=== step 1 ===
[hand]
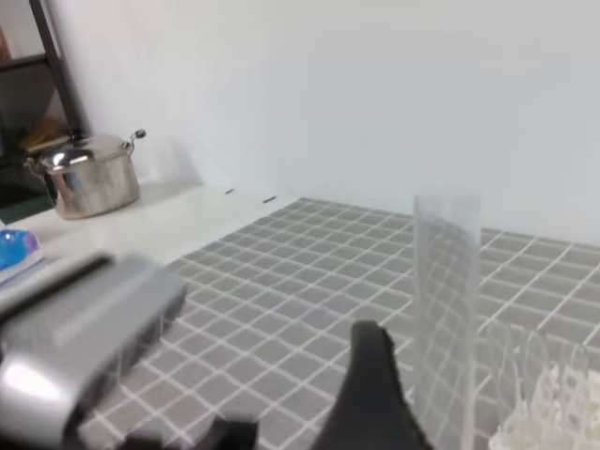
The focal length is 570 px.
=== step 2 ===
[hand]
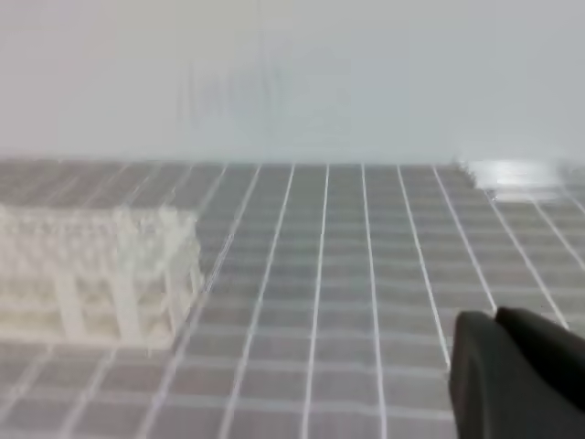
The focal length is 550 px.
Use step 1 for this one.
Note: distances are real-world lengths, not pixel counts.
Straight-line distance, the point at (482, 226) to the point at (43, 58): 140.0 cm.
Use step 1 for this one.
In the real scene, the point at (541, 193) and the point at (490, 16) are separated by 23.3 cm, point to point.
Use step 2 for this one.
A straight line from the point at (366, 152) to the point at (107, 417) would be 52.8 cm long.
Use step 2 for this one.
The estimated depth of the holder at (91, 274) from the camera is 37.4 cm.
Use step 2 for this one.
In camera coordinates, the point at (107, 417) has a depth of 34.4 cm.
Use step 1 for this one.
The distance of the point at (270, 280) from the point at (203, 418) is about 28.3 cm.
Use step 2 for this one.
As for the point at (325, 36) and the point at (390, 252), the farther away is the point at (325, 36).
